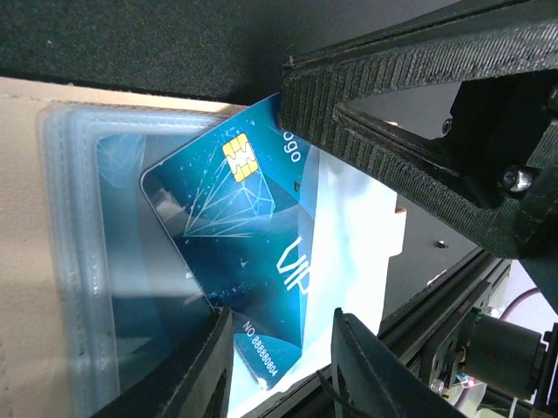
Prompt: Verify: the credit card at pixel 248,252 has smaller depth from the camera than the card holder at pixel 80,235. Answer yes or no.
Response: No

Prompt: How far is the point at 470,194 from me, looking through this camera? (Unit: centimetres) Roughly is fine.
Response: Roughly 9 centimetres

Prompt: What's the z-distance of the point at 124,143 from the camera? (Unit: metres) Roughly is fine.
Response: Roughly 0.07 metres

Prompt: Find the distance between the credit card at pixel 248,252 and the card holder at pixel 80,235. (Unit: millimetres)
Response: Roughly 44 millimetres

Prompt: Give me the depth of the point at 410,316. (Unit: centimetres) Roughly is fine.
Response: Roughly 26 centimetres

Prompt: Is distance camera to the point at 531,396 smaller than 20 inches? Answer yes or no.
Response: Yes

